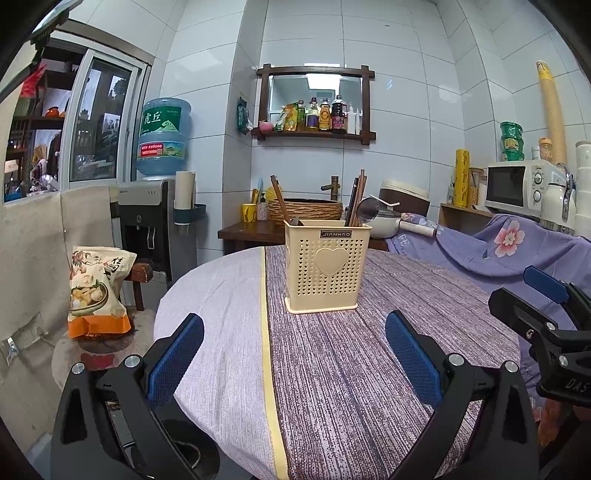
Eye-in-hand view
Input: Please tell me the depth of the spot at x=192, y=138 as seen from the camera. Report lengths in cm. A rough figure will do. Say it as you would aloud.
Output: one hundred one centimetres
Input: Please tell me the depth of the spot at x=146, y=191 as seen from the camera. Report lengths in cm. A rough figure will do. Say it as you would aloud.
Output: eighty-one centimetres
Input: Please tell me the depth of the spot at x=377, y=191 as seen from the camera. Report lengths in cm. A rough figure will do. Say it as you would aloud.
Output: one hundred thirty-four centimetres
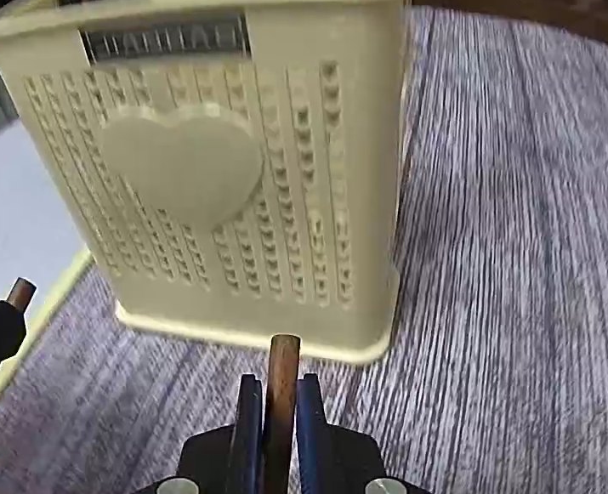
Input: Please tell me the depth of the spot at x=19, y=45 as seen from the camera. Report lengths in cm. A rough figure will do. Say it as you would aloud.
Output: fourteen centimetres
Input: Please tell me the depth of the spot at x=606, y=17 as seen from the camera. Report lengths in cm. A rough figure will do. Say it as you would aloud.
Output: fifty-five centimetres
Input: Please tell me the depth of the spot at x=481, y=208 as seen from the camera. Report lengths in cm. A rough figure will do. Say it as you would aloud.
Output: twenty-nine centimetres
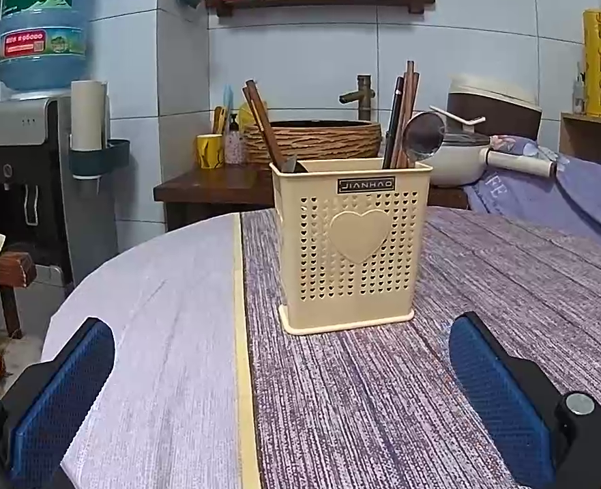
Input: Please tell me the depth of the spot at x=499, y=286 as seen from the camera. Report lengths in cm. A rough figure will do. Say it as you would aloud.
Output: forty-seven centimetres
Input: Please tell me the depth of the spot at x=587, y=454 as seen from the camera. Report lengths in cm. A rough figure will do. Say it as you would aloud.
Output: five centimetres
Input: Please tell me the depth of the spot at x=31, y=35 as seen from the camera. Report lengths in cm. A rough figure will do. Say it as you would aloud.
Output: seventy-seven centimetres
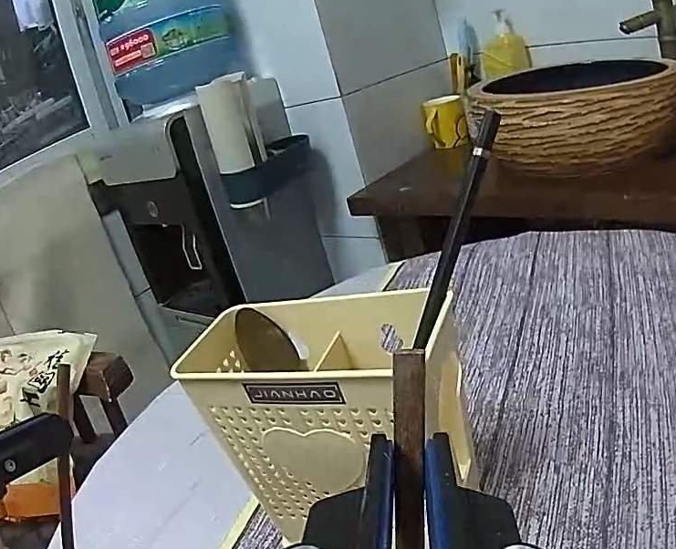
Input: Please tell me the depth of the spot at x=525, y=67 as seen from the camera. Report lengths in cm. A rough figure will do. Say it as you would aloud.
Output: one hundred twelve centimetres
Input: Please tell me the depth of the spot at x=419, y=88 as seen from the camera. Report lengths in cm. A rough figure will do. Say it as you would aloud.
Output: one hundred twenty centimetres
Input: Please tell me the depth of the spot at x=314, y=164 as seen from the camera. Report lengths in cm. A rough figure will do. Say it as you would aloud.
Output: one hundred sixteen centimetres
